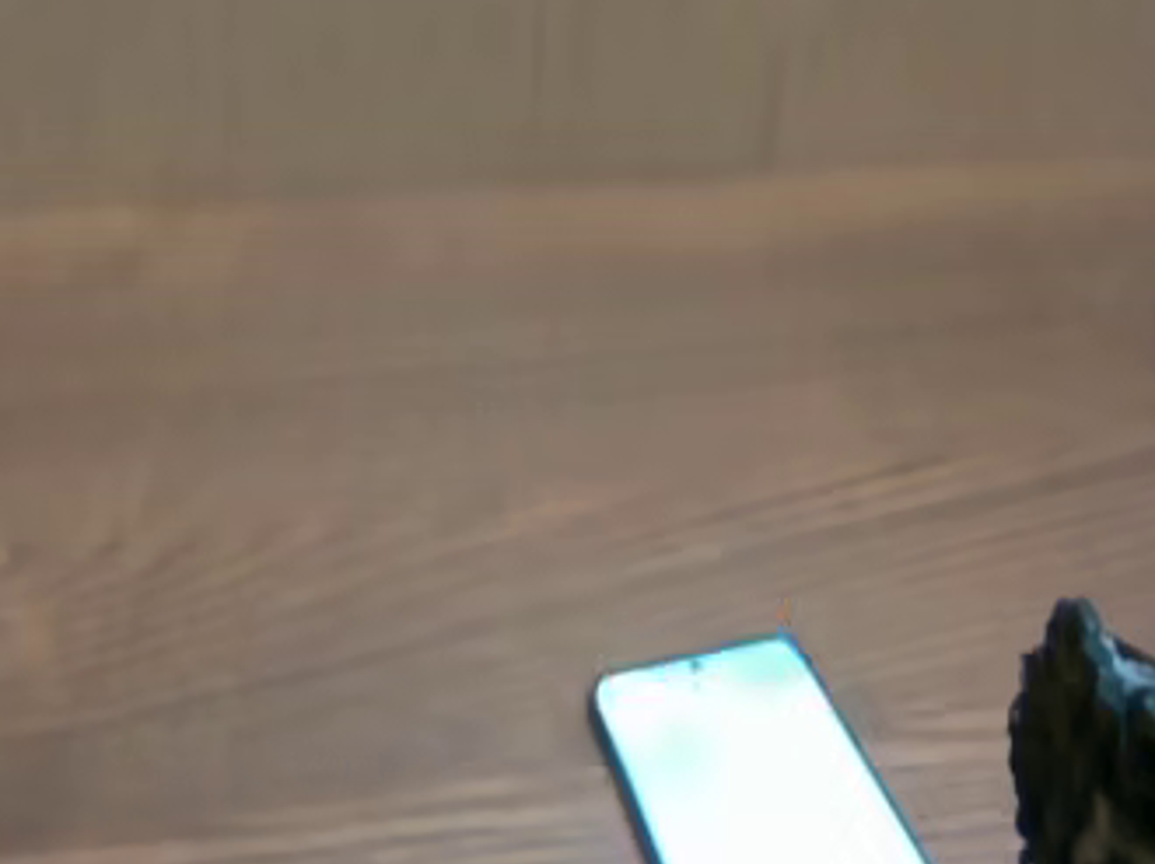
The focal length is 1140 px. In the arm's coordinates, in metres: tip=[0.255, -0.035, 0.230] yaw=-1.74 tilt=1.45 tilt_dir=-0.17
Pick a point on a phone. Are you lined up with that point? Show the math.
Phone: at (764, 771)
Going straight down, the gripper lands: below the image
Offset right in the image ≈ 0.092 m
Offset up in the image ≈ 0.148 m
Image right, in the arm's axes = (cos(yaw), sin(yaw)) = (cos(-1.74), sin(-1.74)) = (-0.168, -0.986)
Image up, in the arm's axes = (-sin(yaw), cos(yaw)) = (0.986, -0.168)
Move = offset right × image right + offset up × image up = 0.092 × (-0.168, -0.986) + 0.148 × (0.986, -0.168) = (0.130, -0.116) m
Goal = tip + move = (0.255, -0.035) + (0.130, -0.116) = (0.385, -0.151) m
Distance to move = √(0.130² + (-0.116)²) = 0.174 m
Lined up (within 0.02 m)? 0.174 ≥ 0.02, so no
